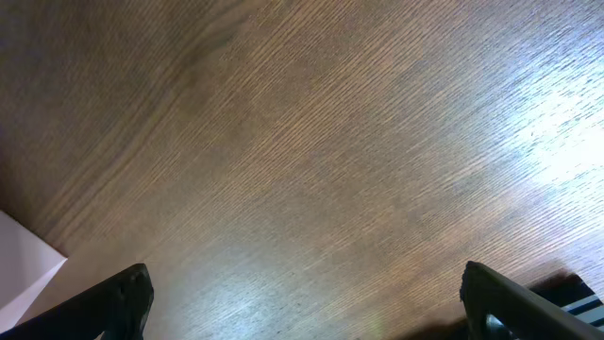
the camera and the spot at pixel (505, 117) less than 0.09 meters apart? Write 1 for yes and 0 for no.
0
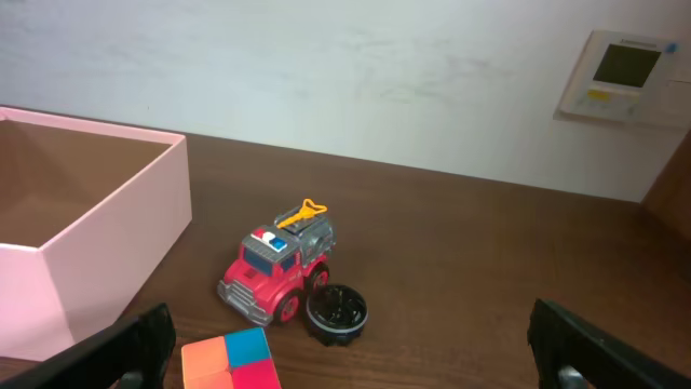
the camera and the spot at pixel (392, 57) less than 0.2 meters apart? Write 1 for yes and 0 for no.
0
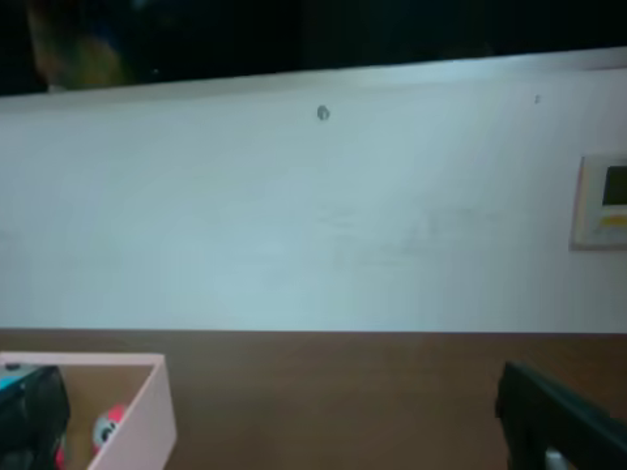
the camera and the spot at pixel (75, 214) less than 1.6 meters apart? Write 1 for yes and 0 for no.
1
